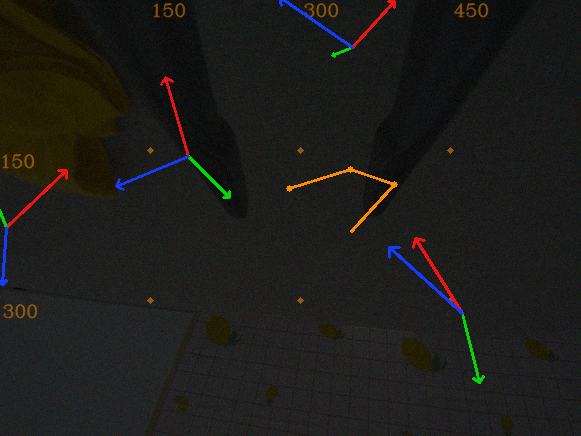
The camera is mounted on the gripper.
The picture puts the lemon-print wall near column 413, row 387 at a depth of 722 millimetres.
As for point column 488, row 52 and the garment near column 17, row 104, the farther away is the garment near column 17, row 104.
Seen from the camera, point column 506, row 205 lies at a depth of 190 millimetres.
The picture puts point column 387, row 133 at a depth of 80 millimetres.
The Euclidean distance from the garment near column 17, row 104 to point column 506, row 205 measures 305 millimetres.
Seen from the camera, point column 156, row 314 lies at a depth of 1158 millimetres.
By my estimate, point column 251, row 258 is 282 millimetres from the camera.
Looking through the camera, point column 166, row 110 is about 67 millimetres away.
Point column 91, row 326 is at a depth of 1175 millimetres.
